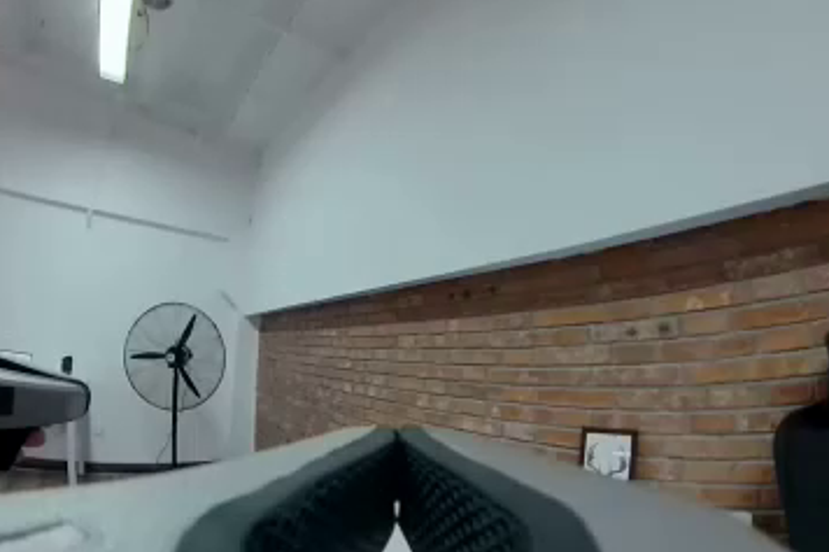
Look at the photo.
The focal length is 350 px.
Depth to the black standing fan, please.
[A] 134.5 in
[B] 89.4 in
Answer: B
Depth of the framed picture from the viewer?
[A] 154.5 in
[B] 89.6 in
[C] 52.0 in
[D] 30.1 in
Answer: D
